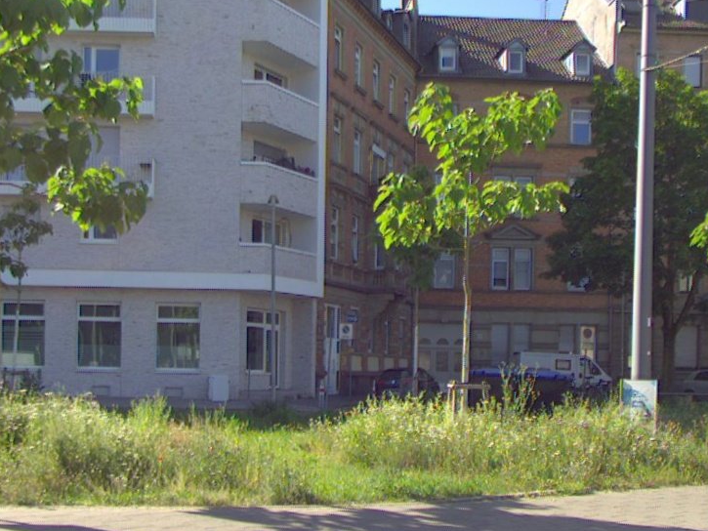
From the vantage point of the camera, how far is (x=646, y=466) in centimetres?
1232

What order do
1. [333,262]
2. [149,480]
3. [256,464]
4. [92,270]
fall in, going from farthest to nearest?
[333,262] > [92,270] > [256,464] > [149,480]

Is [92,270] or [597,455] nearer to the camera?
[597,455]

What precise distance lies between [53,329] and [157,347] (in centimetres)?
372

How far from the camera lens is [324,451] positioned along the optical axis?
1370 cm

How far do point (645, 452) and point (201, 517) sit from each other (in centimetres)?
726

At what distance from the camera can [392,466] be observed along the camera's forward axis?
11.5 m

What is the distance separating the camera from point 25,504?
818cm

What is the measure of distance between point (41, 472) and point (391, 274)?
34261 millimetres

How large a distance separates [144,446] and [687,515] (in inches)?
218

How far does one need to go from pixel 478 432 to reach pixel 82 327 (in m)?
27.2

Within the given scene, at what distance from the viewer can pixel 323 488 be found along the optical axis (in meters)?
9.61

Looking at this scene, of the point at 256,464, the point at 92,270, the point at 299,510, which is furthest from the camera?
the point at 92,270

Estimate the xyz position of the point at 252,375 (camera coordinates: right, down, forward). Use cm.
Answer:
(-377, 390, 3529)

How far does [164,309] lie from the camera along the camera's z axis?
34.5 metres

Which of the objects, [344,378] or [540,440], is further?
[344,378]

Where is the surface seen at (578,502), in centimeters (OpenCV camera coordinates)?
(226, 231, 980)

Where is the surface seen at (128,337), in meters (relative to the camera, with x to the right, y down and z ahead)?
(-8.06, 2.43, 33.95)

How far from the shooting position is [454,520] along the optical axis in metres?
8.32

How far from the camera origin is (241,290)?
114 ft

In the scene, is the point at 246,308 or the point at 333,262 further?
the point at 333,262

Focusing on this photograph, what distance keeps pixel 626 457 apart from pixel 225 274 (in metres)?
22.8

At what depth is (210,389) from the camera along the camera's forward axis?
111 feet
